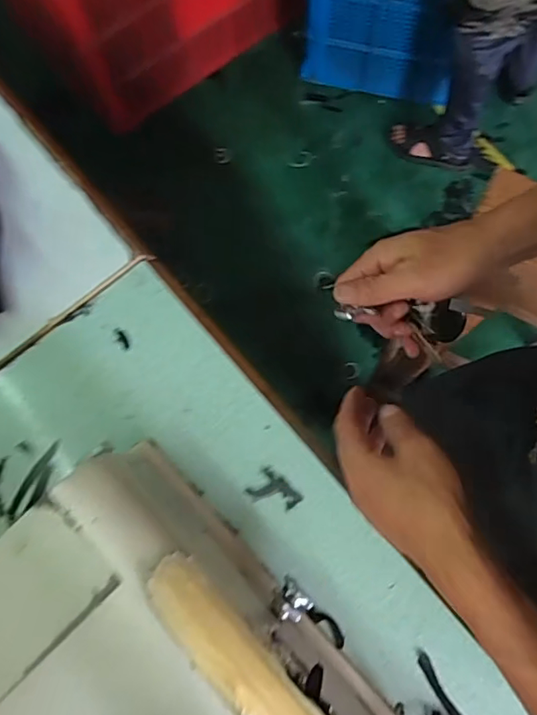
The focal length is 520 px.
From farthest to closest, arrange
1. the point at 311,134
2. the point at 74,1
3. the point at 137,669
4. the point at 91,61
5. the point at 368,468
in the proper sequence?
the point at 311,134 → the point at 91,61 → the point at 74,1 → the point at 137,669 → the point at 368,468

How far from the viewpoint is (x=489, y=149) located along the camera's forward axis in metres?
1.530

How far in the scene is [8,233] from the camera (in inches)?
24.59

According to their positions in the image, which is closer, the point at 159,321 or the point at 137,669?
the point at 137,669

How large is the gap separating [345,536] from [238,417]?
16.6 centimetres

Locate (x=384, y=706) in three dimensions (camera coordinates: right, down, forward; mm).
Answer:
(113, 327, 496)

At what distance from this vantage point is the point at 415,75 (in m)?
1.508

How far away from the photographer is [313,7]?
4.500ft

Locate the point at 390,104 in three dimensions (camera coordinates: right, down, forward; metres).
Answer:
(0.390, -0.798, 1.590)

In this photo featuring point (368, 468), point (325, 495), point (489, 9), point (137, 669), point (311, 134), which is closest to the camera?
point (368, 468)

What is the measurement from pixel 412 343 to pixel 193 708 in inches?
12.46

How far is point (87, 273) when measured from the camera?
0.616 m

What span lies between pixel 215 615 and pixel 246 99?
1.530m

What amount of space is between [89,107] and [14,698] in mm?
1520

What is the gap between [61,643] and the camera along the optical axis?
396mm

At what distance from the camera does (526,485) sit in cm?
35.7

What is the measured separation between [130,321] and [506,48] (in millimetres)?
1159

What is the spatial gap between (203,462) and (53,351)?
211 millimetres

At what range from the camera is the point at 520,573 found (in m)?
0.345

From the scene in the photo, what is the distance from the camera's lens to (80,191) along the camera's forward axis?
643 mm

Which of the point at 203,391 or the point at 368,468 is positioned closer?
the point at 368,468

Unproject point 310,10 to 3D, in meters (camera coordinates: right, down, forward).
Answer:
(0.122, -0.943, 1.379)

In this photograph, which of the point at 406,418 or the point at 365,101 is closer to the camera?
the point at 406,418
